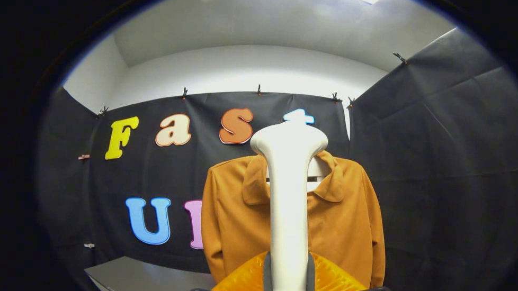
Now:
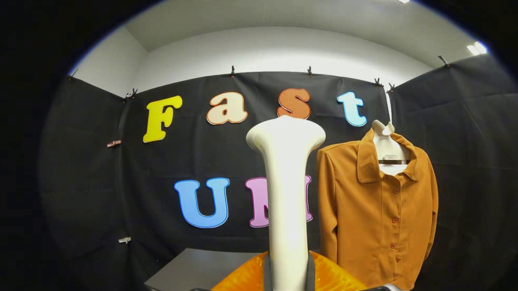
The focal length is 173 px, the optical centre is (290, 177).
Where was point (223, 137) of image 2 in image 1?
[168, 158]
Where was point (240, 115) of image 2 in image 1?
[184, 137]
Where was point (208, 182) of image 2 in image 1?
[153, 201]
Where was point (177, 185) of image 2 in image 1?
[127, 202]
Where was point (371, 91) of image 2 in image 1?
[327, 107]
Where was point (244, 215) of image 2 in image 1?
[184, 235]
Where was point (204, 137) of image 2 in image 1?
[152, 158]
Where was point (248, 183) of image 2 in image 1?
[186, 205]
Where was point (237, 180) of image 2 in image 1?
[177, 201]
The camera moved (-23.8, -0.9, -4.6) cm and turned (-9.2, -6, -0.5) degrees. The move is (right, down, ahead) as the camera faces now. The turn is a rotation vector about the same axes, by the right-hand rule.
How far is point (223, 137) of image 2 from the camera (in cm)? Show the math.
Match in image 1: (168, 158)
Lens distortion: too large to triangulate
Estimated depth ≈ 87.3 cm
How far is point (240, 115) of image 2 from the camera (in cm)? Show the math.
Match in image 1: (184, 137)
Lens distortion: too large to triangulate
Estimated depth ≈ 89.3 cm
